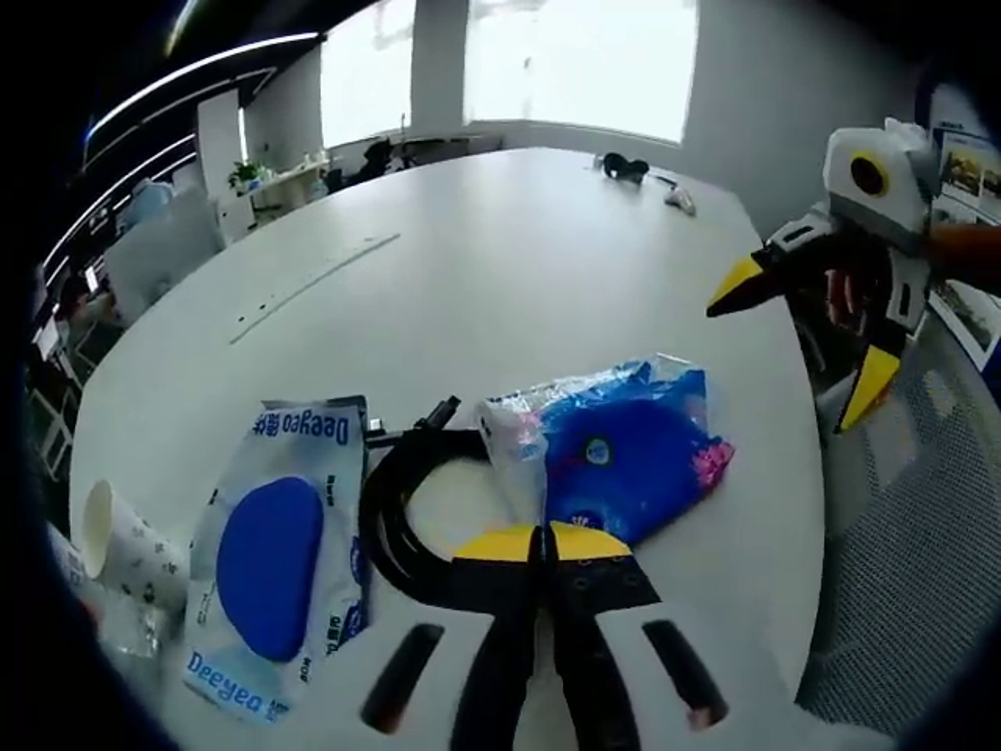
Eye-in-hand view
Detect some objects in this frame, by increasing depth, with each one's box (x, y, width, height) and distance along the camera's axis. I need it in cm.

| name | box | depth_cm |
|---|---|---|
| black coiled cable | [360, 397, 128, 207] | 13.9 |
| white blue packaged item | [477, 355, 257, 189] | 15.2 |

